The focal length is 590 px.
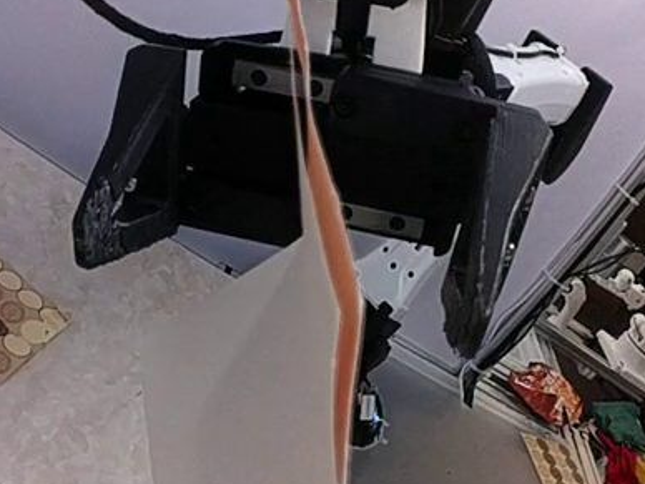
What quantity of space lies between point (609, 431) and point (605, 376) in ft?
5.431

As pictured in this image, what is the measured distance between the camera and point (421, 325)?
0.819 m

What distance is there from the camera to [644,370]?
48.11 inches

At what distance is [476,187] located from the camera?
0.498 ft

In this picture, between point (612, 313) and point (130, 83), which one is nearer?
point (130, 83)

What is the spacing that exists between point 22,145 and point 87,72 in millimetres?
131

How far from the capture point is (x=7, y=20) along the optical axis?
69.5 centimetres

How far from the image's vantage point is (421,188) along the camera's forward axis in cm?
19.2

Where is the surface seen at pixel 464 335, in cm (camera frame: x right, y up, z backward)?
(3.5, -2.3, -13.9)

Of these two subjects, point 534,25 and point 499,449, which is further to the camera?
point 499,449

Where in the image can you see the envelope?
(248,429)

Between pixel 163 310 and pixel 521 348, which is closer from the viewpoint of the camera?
pixel 163 310

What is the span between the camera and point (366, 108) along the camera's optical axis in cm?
17.9

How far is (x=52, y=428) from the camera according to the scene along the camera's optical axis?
0.417 m

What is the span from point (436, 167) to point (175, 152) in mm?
86

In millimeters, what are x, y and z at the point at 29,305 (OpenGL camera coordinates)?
(-272, -60, -497)

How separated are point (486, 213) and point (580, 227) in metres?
0.665

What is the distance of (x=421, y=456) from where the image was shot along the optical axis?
2.126 feet
